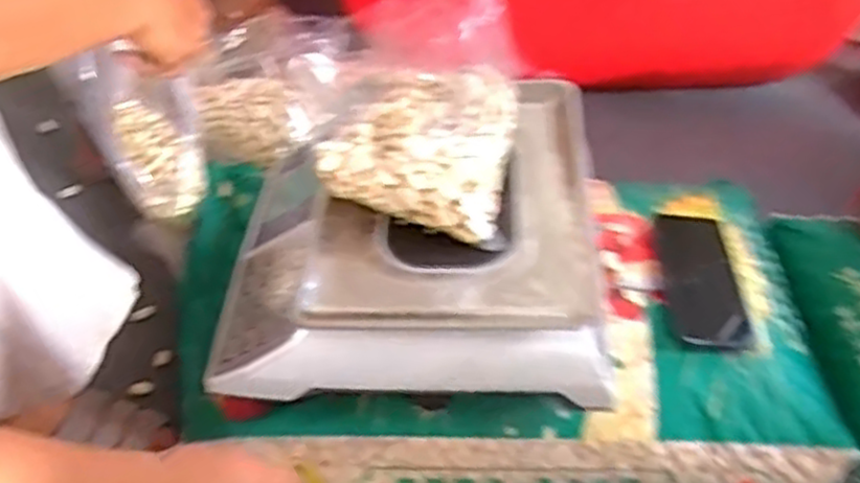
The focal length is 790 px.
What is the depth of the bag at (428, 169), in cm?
72.3
